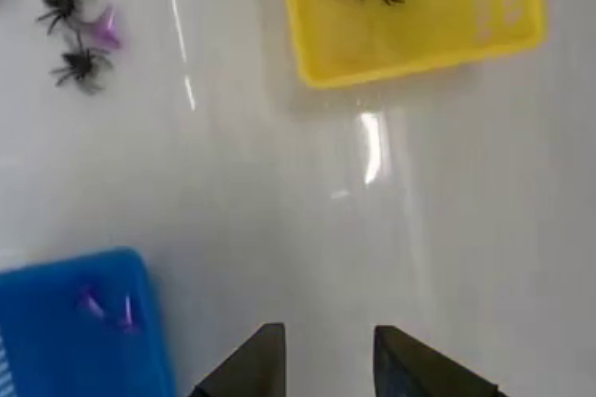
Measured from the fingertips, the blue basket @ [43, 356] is 9.6 inches away.
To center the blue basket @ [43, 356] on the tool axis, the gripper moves 5.9 inches to the left and 4.0 inches down.
